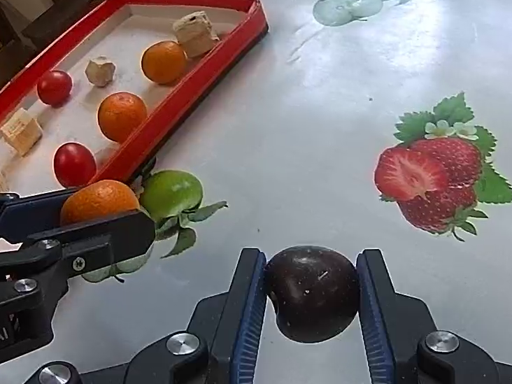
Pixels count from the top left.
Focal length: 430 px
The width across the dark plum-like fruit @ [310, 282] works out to 0.9 inches.
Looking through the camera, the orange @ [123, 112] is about 10.5 inches away.
